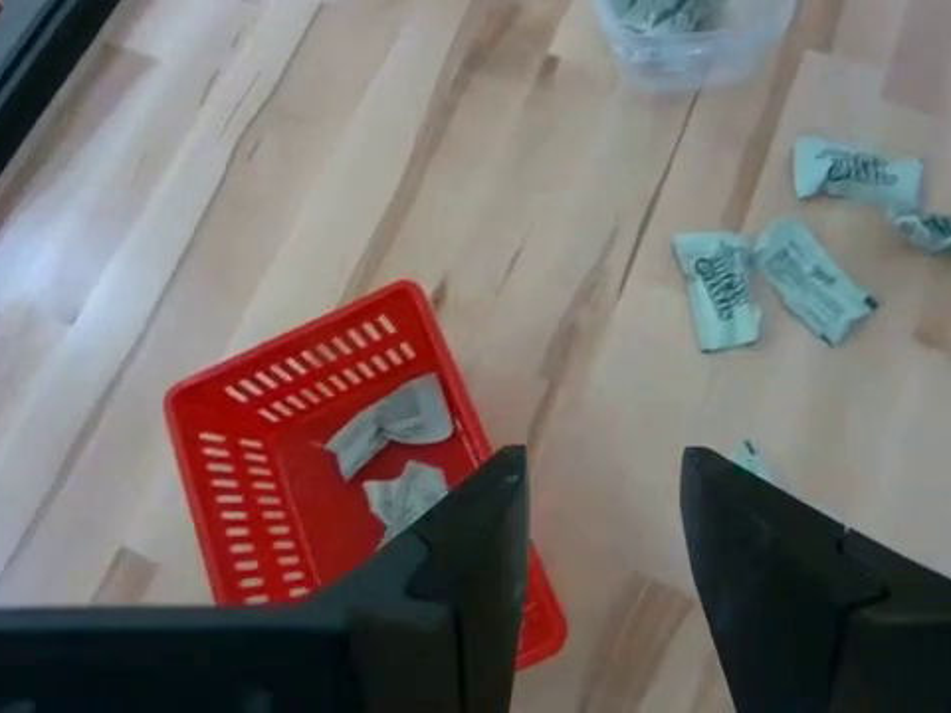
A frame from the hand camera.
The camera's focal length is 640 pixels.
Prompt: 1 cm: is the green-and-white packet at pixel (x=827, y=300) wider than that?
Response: yes

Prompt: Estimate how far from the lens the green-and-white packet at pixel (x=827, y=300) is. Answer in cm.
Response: 29.5

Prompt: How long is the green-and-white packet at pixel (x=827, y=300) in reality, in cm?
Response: 5.9

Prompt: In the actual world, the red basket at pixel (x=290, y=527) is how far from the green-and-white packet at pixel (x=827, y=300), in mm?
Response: 264

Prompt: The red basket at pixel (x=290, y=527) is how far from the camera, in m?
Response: 0.284

